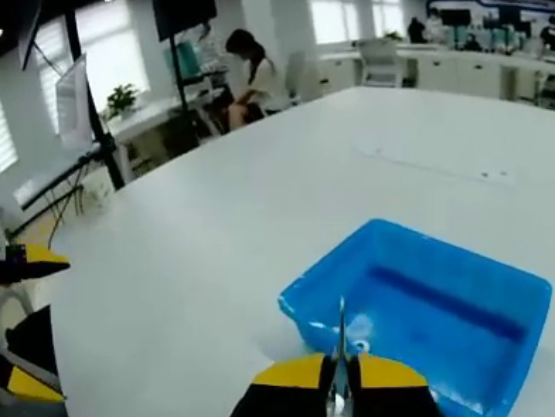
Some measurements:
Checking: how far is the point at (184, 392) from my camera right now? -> 0.208 metres.
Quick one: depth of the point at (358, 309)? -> 0.238 metres.
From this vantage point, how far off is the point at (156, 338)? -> 0.264 metres.
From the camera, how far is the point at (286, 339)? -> 0.234 metres.
